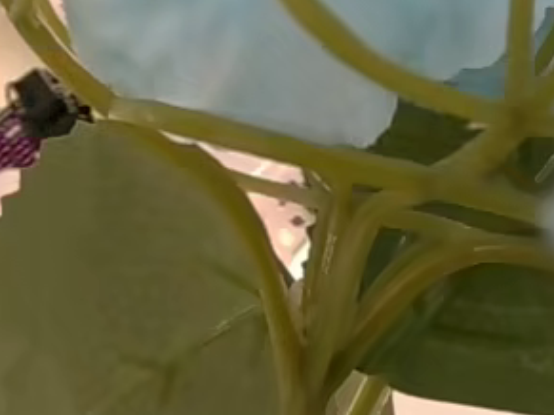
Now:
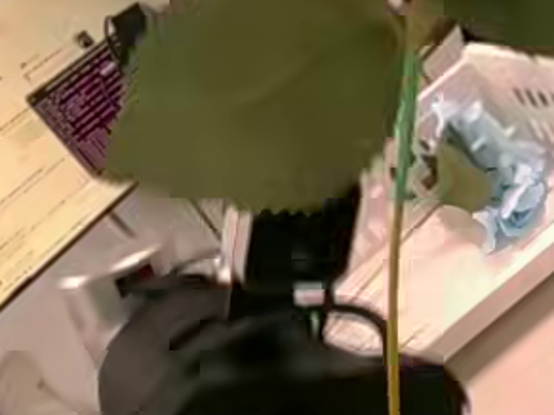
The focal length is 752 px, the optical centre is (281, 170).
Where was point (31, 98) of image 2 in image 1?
out of view
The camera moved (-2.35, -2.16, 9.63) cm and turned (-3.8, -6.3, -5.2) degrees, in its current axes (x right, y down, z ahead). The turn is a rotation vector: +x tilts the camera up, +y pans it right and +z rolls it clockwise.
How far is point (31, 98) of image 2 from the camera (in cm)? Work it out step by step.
Match in image 1: out of view, so can't triangulate
Depth ≈ 192.3 cm
